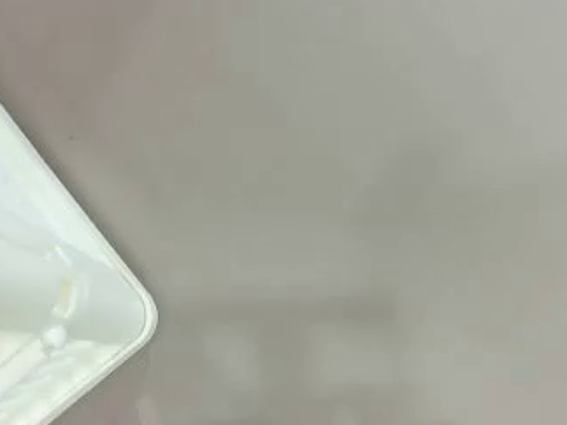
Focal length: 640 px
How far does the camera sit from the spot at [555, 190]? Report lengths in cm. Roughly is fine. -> Roughly 27 cm
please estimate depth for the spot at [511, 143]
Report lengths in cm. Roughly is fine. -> Roughly 27 cm
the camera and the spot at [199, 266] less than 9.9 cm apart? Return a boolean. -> False
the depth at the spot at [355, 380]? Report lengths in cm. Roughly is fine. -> Roughly 24 cm
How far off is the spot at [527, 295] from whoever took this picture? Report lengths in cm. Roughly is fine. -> Roughly 26 cm
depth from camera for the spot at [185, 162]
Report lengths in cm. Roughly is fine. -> Roughly 26 cm
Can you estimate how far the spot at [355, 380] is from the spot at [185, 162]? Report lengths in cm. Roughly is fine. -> Roughly 11 cm
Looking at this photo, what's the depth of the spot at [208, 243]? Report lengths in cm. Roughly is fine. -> Roughly 25 cm
